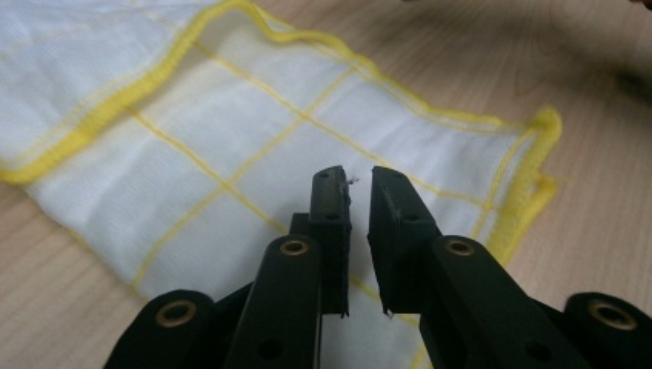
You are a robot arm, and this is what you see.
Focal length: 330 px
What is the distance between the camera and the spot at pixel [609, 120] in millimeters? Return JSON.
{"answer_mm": 174}
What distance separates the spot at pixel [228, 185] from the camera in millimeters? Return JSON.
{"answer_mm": 127}
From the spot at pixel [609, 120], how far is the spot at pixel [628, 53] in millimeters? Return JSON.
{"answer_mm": 69}
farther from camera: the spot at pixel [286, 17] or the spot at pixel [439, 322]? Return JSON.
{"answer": "spot at pixel [286, 17]"}
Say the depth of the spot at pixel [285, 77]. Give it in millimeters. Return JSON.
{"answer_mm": 149}
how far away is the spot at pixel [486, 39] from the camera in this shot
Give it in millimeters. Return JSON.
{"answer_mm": 196}
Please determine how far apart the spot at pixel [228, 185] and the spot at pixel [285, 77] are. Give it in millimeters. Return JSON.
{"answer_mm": 56}
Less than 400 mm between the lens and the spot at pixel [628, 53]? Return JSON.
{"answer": true}
